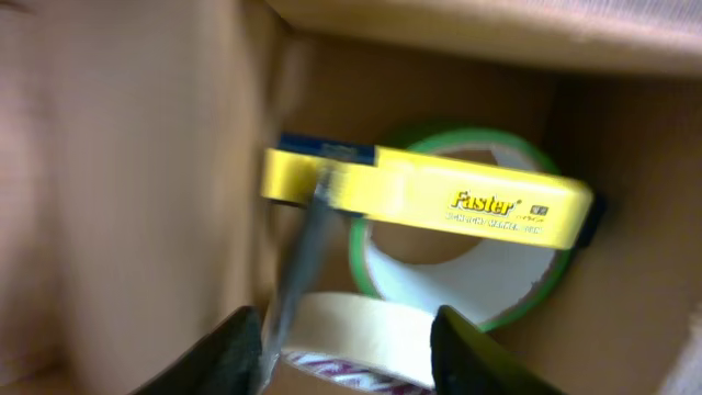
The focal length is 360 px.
In camera coordinates, the spot at pixel (588, 46) has a depth of 8 centimeters.
The depth of the spot at pixel (446, 307) is 9 centimeters.
The spot at pixel (396, 46) lies at roughly 16 centimeters from the camera.
Of the spot at pixel (433, 17) and the spot at pixel (567, 165), the one farther from the camera is the spot at pixel (567, 165).
The picture puts the spot at pixel (527, 345) at a depth of 16 centimeters.
Going straight from the spot at pixel (446, 307) to the spot at pixel (588, 46) covers 7 centimeters.
